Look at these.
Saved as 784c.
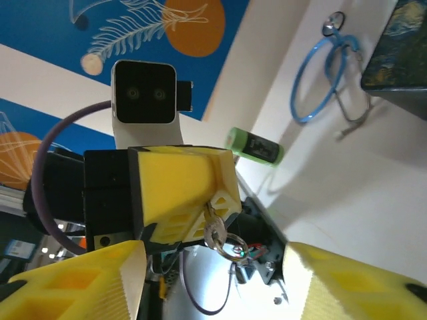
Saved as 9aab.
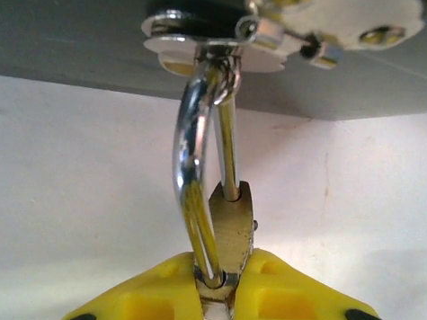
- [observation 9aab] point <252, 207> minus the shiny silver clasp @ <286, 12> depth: 4.3 centimeters
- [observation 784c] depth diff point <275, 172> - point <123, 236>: 35.2 centimeters
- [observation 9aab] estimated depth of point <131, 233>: 10.5 centimeters
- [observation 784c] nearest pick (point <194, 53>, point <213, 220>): point <213, 220>
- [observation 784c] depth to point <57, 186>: 21.4 centimeters
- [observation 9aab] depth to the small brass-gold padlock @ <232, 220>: 8.5 centimeters
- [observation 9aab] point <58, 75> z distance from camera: 8.3 centimeters
